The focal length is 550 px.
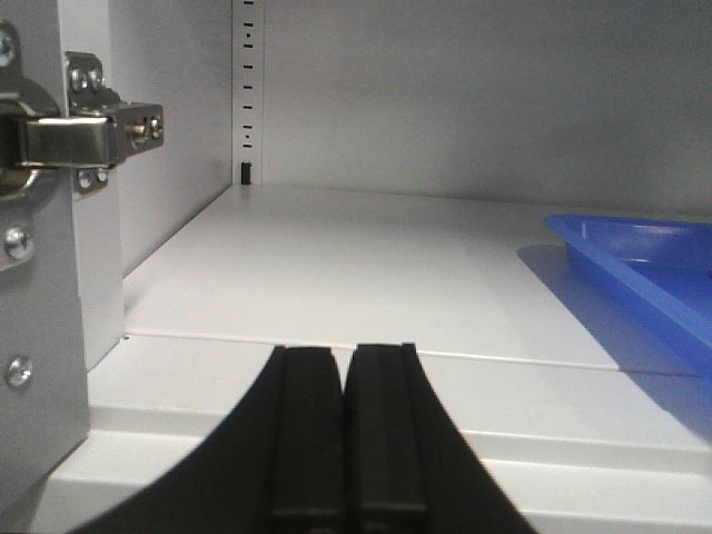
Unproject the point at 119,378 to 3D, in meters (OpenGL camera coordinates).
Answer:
(-0.085, -0.052, -0.211)

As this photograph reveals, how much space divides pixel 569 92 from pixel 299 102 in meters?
0.272

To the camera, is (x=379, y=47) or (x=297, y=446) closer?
(x=297, y=446)

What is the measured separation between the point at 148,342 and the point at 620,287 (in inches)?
9.36

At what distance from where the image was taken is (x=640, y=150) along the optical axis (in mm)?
573

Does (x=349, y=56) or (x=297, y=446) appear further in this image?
(x=349, y=56)

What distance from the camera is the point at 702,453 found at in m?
0.195

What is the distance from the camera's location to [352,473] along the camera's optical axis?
0.251 ft

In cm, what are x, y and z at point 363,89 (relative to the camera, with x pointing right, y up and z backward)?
(2.1, 15.5, -55.9)

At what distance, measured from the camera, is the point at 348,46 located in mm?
547

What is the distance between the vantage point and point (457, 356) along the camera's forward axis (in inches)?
9.82

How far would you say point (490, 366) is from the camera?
0.796 feet

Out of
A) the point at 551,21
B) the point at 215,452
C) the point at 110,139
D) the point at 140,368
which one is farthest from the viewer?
the point at 551,21

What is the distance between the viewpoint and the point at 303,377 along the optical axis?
0.102m

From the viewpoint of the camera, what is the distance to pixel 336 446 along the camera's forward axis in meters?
0.082

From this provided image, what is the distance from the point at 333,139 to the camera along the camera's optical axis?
1.879ft

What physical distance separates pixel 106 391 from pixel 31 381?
5.4 cm

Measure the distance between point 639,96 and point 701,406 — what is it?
1.399 feet

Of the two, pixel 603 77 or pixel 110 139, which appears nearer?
pixel 110 139

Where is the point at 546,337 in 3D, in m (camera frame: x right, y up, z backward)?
(0.101, -0.048, -0.274)

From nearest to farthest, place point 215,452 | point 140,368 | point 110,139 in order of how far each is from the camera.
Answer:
1. point 215,452
2. point 110,139
3. point 140,368

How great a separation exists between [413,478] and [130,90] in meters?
0.278

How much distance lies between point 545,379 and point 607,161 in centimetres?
41.6
